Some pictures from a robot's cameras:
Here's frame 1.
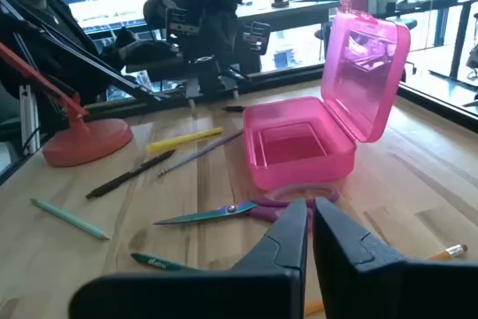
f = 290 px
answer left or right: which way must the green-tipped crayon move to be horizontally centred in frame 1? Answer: right
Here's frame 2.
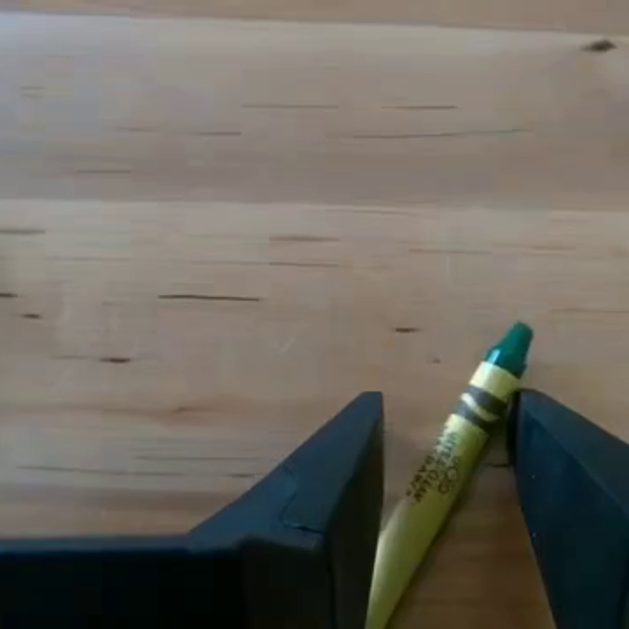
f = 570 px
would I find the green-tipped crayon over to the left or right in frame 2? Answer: right
